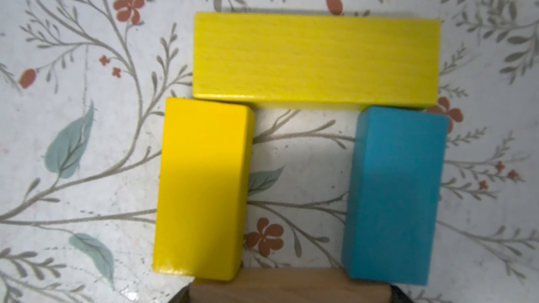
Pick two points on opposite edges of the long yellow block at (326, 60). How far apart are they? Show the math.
Actual size ≈ 8.8 cm
Endpoints: (193, 57), (439, 64)
Size in the image = √((439 − 193)² + (64 − 57)²) = 246 px
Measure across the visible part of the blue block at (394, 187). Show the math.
Actual size ≈ 6.0 cm
Endpoints: (382, 281), (404, 110)
Size in the image = √((404 − 382)² + (281 − 110)²) = 172 px
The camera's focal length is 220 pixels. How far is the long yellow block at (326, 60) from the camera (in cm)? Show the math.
Depth = focal length × actual size / size in the image = 220 × 8.8 / 246 = 7.9 cm
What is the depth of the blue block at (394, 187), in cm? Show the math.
Depth = focal length × actual size / size in the image = 220 × 6.0 / 172 = 7.7 cm
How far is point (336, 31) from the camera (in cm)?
8.0
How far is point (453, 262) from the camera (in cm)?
9.8
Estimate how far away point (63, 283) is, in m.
0.10
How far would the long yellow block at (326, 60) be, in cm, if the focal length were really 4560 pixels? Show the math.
Depth = focal length × actual size / size in the image = 4560 × 8.8 / 246 = 163.1 cm
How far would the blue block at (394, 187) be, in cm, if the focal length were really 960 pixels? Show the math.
Depth = focal length × actual size / size in the image = 960 × 6.0 / 172 = 33.5 cm
